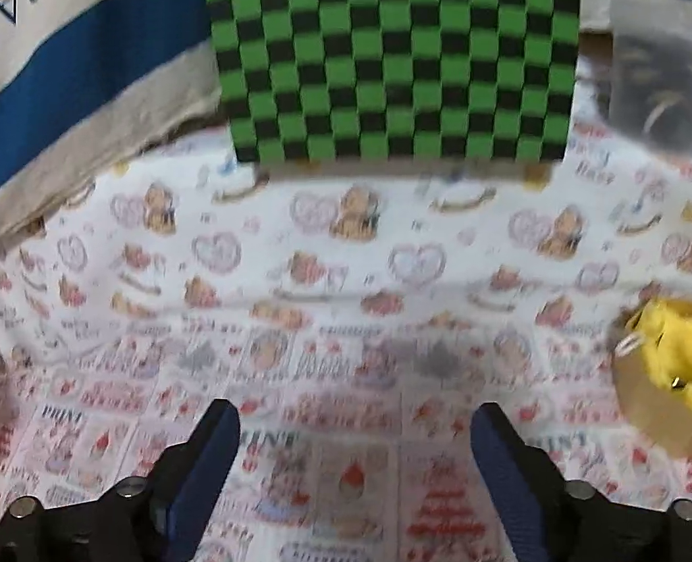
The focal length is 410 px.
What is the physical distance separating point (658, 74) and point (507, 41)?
13.8 cm

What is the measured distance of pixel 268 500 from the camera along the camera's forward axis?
7.48 inches

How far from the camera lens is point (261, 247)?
258 mm

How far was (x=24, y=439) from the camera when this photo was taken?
23.2cm

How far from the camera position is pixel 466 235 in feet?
0.79

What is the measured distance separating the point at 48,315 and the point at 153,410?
0.605 feet

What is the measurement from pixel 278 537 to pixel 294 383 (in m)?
0.10

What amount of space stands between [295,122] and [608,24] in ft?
0.88

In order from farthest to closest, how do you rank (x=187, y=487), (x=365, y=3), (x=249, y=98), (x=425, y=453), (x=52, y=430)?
(x=52, y=430) → (x=425, y=453) → (x=249, y=98) → (x=365, y=3) → (x=187, y=487)

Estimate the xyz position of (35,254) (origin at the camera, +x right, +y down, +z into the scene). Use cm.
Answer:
(-27.1, -2.7, 27.8)

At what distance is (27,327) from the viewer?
1.152 ft

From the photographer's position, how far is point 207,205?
0.24m

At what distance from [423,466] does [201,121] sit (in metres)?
0.27

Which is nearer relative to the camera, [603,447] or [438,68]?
[438,68]

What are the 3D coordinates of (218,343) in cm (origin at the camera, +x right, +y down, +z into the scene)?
(-9.9, 4.7, 29.8)

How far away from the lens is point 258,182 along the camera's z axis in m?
0.23

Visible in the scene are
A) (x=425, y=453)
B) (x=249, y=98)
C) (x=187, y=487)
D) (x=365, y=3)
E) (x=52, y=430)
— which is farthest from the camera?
(x=52, y=430)

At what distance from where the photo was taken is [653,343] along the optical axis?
0.22 meters

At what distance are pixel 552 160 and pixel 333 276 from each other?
0.505 ft

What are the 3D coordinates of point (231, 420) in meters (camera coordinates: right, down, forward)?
(-0.033, 0.040, 0.107)

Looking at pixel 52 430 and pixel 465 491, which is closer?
pixel 465 491

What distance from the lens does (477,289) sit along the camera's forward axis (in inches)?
10.47
